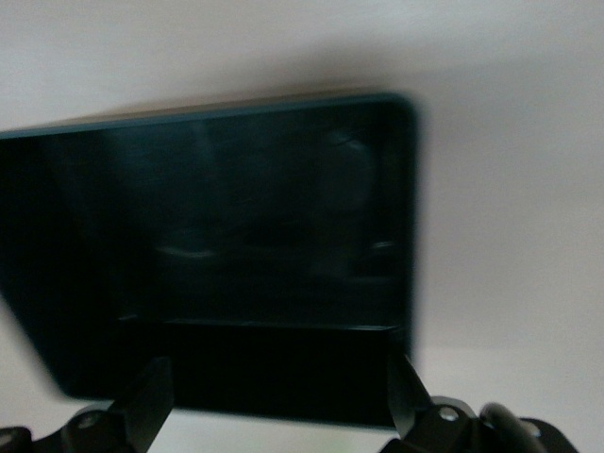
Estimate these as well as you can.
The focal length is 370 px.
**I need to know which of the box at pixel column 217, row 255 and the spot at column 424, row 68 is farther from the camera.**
The box at pixel column 217, row 255

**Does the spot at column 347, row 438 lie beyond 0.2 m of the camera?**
Yes

